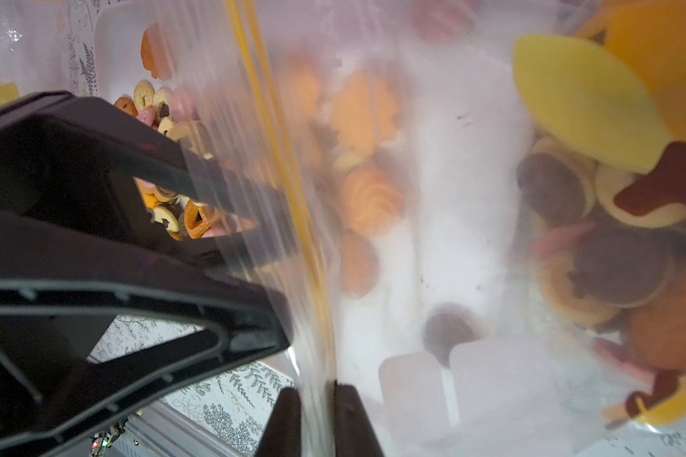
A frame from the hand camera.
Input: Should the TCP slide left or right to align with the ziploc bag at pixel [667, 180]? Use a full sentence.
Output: With the gripper as reference, the ziploc bag at pixel [667, 180] sits to the right.
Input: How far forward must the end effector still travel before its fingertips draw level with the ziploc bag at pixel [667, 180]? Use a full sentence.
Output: Projected onto the approach axis, the distance from the fingertips to the ziploc bag at pixel [667, 180] comes to 3.2 centimeters.
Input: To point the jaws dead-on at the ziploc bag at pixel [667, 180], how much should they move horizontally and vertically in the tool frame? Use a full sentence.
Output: The sideways and vertical offset from the gripper's axis to the ziploc bag at pixel [667, 180] is 10.2 centimeters right and 5.0 centimeters up.
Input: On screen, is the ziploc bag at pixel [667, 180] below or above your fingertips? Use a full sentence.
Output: The ziploc bag at pixel [667, 180] appears above the fingertips in the camera image.
